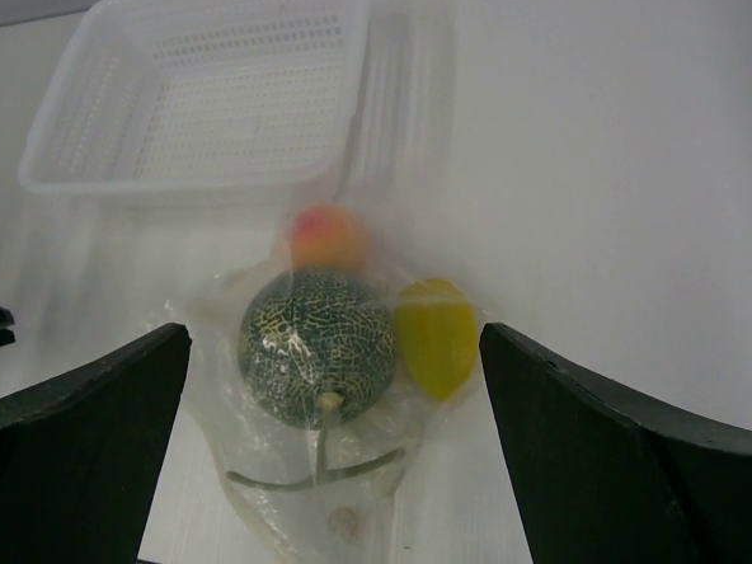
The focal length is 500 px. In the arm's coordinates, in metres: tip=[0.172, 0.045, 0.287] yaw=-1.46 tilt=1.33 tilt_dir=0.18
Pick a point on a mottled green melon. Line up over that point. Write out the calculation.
Mottled green melon: pixel (315, 328)
Where the gripper would land: (431, 434)
Offset right in the picture ≈ -0.061 m
Offset up in the picture ≈ 0.058 m
Picture right, in the arm's axes = (cos(yaw), sin(yaw)) = (cos(-1.46), sin(-1.46)) = (0.111, -0.994)
Picture up, in the arm's axes = (-sin(yaw), cos(yaw)) = (0.994, 0.111)
Move = offset right × picture right + offset up × picture up = -0.061 × (0.111, -0.994) + 0.058 × (0.994, 0.111) = (0.051, 0.067) m
Goal = tip + move = (0.172, 0.045) + (0.051, 0.067) = (0.223, 0.112) m
Distance to move = √(0.051² + 0.067²) = 0.084 m
Lined up to begin with (within 0.02 m)? 0.084 ≥ 0.02, so no
